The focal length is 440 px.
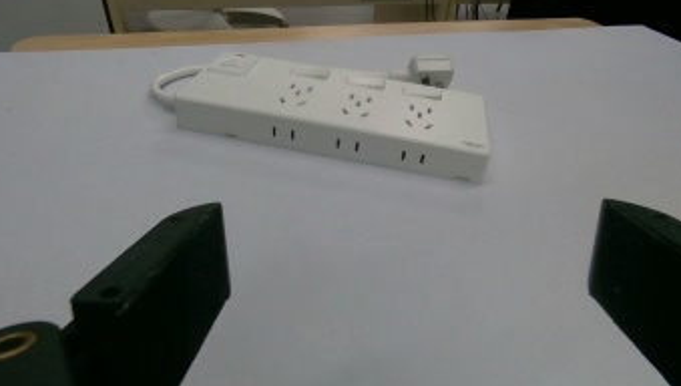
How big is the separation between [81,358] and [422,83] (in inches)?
13.41

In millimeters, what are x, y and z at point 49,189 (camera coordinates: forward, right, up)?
(253, -164, 2)

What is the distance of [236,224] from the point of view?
0.244 metres

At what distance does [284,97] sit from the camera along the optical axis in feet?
1.011

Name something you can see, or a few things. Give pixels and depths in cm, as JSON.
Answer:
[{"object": "power strip", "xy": [332, 119], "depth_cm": 29.0}, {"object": "plug", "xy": [432, 67], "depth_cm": 35.6}]

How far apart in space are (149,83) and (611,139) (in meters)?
0.383

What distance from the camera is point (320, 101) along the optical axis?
0.307 metres

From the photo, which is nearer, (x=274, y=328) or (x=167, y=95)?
(x=274, y=328)

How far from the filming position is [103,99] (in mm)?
333

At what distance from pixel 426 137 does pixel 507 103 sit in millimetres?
151

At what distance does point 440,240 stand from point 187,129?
18.9 cm

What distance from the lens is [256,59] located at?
0.349m

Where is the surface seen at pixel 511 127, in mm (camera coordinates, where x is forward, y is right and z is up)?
(354, 142, 54)

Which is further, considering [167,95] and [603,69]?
[603,69]

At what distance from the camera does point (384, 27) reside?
58.0 centimetres

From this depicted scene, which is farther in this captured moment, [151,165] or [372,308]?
[151,165]

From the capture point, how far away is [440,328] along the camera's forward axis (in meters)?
0.200

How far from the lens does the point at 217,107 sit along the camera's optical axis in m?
0.296
